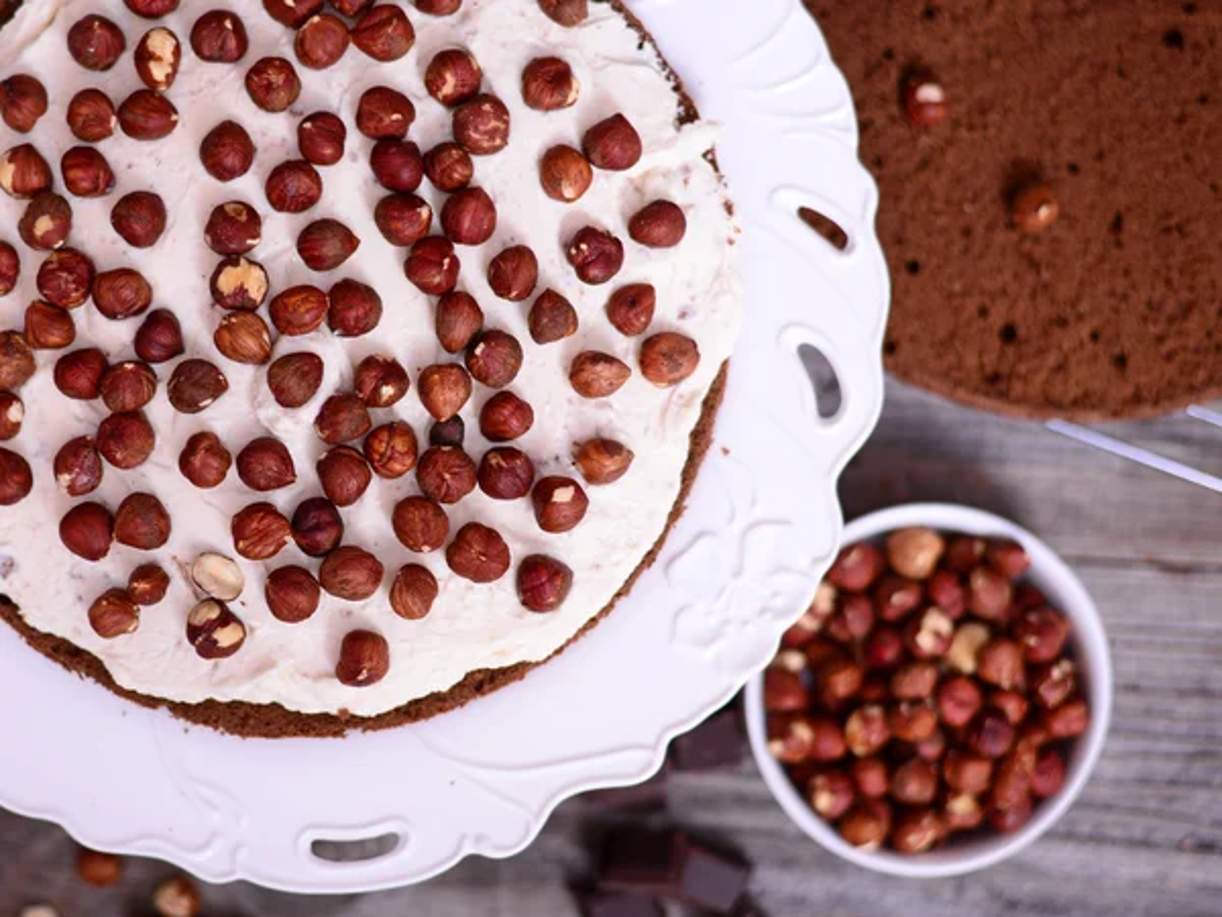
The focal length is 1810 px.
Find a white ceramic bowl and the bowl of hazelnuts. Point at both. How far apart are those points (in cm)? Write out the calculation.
White ceramic bowl: at (1078, 761), depth: about 52.0 cm
Bowl of hazelnuts: at (935, 695), depth: about 52.7 cm
Offset in the image plane: about 4.4 cm
Depth offset = 52.7 - 52.0 = 0.7 cm
Straight-line distance = sqrt(offset in the image plane^2 + depth offset^2) = sqrt(4.4^2 + 0.7^2) = 4.5 cm
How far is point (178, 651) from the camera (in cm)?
43.9
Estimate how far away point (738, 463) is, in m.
0.466
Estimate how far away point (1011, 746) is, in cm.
52.1
